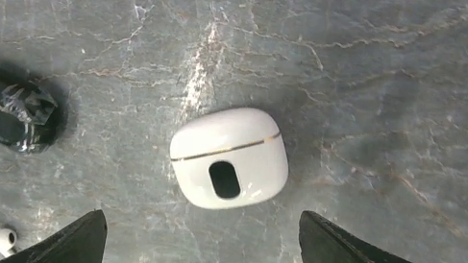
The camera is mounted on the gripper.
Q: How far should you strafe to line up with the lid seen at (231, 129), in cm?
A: Something like 1.3 cm right.
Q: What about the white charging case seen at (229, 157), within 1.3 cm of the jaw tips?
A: No.
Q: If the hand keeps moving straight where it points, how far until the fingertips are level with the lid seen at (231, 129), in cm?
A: About 3.8 cm along the axis.
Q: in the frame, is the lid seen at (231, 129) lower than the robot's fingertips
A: No.
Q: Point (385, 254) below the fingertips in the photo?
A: Yes.
